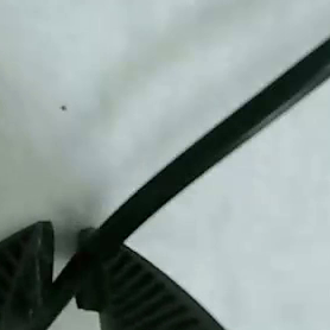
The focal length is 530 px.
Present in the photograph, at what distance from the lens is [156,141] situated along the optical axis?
0.358 feet

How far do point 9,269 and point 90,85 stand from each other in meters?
0.040

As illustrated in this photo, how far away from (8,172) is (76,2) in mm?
37

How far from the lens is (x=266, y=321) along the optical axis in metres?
0.131

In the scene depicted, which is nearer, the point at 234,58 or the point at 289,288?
the point at 234,58

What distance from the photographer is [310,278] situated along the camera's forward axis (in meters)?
0.127

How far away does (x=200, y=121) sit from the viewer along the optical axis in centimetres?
10.8

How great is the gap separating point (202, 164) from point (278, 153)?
0.019 metres

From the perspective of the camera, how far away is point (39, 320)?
0.120m

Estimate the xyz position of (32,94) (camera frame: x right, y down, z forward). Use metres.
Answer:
(-0.026, -0.014, 0.102)

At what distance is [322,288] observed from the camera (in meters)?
0.128

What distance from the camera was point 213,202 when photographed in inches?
4.57

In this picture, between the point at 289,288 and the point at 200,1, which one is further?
the point at 289,288

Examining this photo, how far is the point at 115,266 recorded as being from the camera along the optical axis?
10.9 centimetres

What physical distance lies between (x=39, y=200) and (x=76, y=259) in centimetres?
1.5

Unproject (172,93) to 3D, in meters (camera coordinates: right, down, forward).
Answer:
(0.001, -0.014, 0.105)

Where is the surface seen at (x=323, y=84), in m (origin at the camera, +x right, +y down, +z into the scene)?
(0.030, -0.015, 0.108)

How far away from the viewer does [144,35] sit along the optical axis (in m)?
0.100

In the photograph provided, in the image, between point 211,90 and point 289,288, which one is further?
point 289,288
